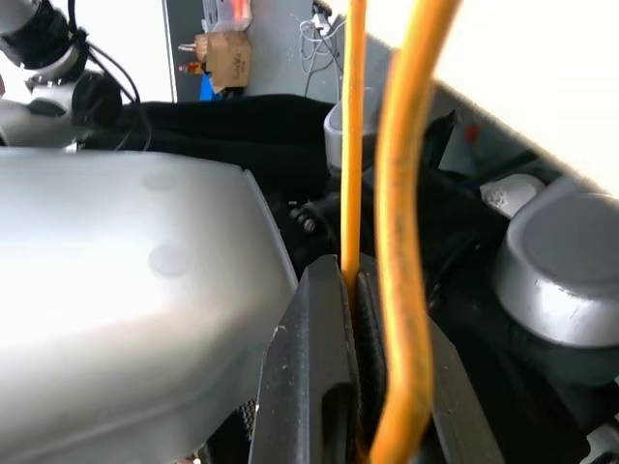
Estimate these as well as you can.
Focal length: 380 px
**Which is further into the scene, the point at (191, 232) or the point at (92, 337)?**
The point at (191, 232).

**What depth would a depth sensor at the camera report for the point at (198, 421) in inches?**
About 7.6 inches.

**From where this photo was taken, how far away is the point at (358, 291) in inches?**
About 3.0 inches.

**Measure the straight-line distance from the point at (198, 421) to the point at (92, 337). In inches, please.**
About 2.8 inches.

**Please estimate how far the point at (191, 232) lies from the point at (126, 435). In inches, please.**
About 4.0 inches.

